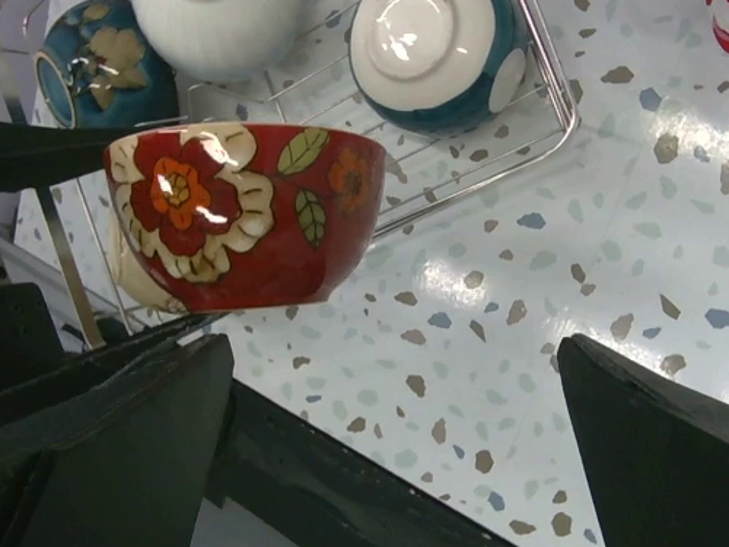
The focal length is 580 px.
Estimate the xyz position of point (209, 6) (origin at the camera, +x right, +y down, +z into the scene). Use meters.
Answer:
(-0.099, -0.171, 0.372)

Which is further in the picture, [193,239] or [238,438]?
[238,438]

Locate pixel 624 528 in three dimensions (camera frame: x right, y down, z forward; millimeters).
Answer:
(49, 48, 105)

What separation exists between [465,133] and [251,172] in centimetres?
25.7

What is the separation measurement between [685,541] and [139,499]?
3.47 inches

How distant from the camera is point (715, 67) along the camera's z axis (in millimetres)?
336

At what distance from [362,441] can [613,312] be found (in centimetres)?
23.1

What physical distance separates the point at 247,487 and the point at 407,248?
0.918 feet

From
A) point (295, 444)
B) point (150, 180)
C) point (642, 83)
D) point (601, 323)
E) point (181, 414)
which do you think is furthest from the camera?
point (295, 444)

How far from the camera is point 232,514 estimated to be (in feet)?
1.823

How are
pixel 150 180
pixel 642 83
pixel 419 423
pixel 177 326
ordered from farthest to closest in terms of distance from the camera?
pixel 419 423
pixel 642 83
pixel 177 326
pixel 150 180

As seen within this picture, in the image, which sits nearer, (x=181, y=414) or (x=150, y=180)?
(x=181, y=414)

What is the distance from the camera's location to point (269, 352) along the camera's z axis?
1.707 feet

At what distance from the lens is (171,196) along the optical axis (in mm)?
196

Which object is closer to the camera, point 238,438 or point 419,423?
point 419,423

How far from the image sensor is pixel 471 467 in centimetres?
44.0

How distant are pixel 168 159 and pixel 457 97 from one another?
19.8 centimetres

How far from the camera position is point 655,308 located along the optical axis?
36.6cm

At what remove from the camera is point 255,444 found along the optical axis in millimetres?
533

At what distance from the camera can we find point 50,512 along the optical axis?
2.98 inches

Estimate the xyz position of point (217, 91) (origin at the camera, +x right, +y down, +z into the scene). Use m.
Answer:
(-0.129, -0.161, 0.514)

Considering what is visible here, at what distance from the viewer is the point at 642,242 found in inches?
14.40

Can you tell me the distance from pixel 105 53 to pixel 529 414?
1.322ft
